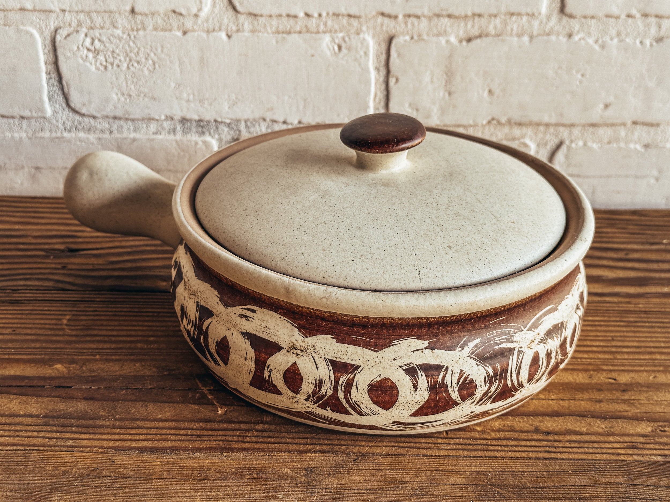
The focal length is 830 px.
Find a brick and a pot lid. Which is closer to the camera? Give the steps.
Brick: pixel (217, 75), depth ~ 60.5 cm
Pot lid: pixel (382, 207), depth ~ 39.1 cm
Depths: 39.1 < 60.5
Closer to the camera: pot lid
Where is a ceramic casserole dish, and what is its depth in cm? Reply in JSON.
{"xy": [362, 270], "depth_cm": 36.1}
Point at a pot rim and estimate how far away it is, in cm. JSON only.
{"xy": [390, 301], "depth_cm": 34.7}
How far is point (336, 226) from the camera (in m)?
0.38
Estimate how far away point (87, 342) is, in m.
0.46
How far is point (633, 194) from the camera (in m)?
0.66
